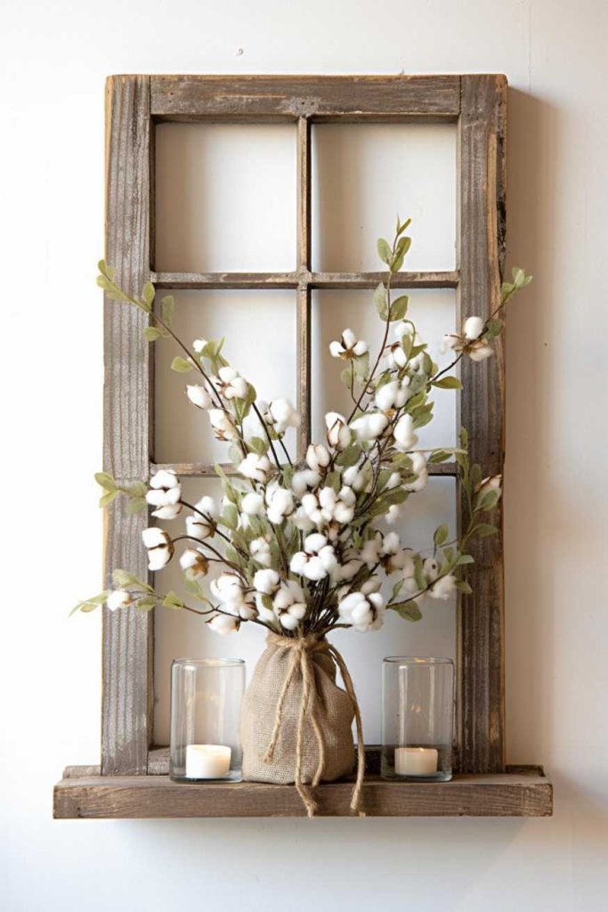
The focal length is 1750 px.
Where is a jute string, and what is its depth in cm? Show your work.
Pixel: (307, 698)
Edge pixels: (300, 637), (352, 811)
Size in pixels = sqrt((352 - 300)^2 + (811 - 637)^2) = 182 px
Real size ≈ 21.6 cm
Depth = focal length * real size / size in pixels = 1750 * 21.6 / 182 = 207.7 cm
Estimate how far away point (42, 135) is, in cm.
225.8
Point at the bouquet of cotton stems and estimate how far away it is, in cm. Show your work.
Pixel: (312, 506)
Edge pixels: (253, 775), (408, 223)
Size in pixels = sqrt((408 - 253)^2 + (775 - 223)^2) = 573 px
Real size ≈ 67.8 cm
Depth = focal length * real size / size in pixels = 1750 * 67.8 / 573 = 207.1 cm
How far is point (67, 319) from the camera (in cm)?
224.9
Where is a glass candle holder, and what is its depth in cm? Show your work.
Pixel: (206, 720)
Edge pixels: (204, 781), (209, 658)
Size in pixels = sqrt((209 - 204)^2 + (781 - 658)^2) = 123 px
Real size ≈ 14.8 cm
Depth = focal length * real size / size in pixels = 1750 * 14.8 / 123 = 210.6 cm
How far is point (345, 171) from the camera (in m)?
2.254
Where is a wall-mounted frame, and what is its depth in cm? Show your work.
Pixel: (132, 430)
Edge pixels: (291, 813), (307, 80)
Size in pixels = sqrt((307 - 291)^2 + (813 - 80)^2) = 733 px
Real size ≈ 92.1 cm
Depth = focal length * real size / size in pixels = 1750 * 92.1 / 733 = 219.9 cm
